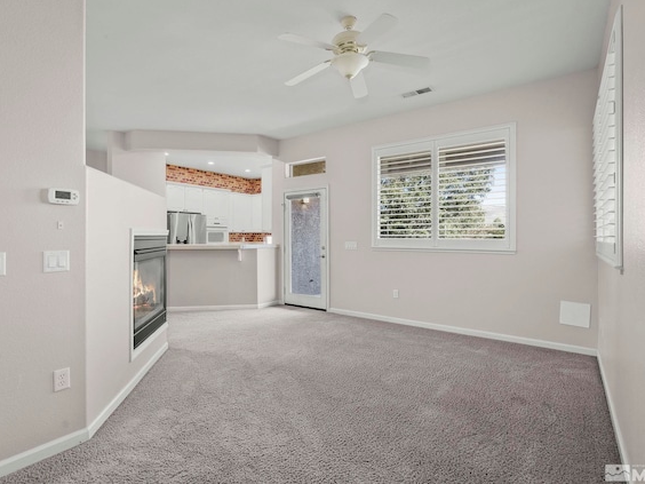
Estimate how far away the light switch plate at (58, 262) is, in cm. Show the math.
Edges: (42, 261), (70, 261)
Real size ≈ 15.2 cm
Size in pixels = 70 - 42 = 28 px
Focal length ≈ 380 px
Distance from the camera = focal length · real size / size in pixels = 380 · 15.2 / 28 = 206.3 cm
